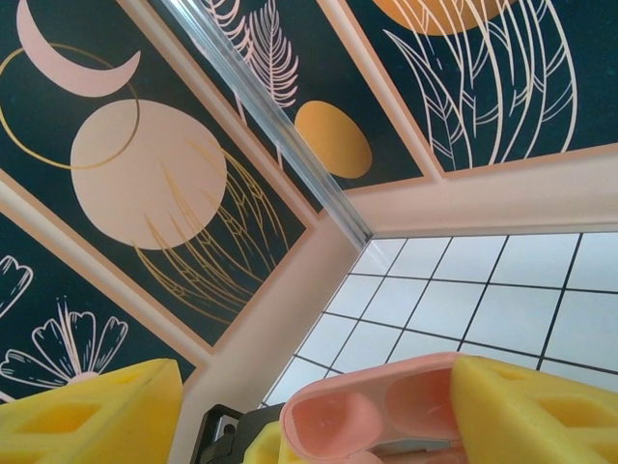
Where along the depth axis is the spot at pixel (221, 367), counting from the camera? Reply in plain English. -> The estimated depth of the spot at pixel (221, 367) from the camera is 0.700 m.
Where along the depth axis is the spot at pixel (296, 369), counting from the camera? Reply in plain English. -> The estimated depth of the spot at pixel (296, 369) from the camera is 0.680 m.
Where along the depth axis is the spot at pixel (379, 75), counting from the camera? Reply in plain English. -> The estimated depth of the spot at pixel (379, 75) from the camera is 0.566 m.
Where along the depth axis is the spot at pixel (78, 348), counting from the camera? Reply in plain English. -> The estimated depth of the spot at pixel (78, 348) from the camera is 0.572 m.
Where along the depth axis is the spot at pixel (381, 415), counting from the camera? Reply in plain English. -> The estimated depth of the spot at pixel (381, 415) from the camera is 0.094 m.
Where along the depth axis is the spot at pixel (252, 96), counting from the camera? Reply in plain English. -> The estimated depth of the spot at pixel (252, 96) from the camera is 0.739 m.
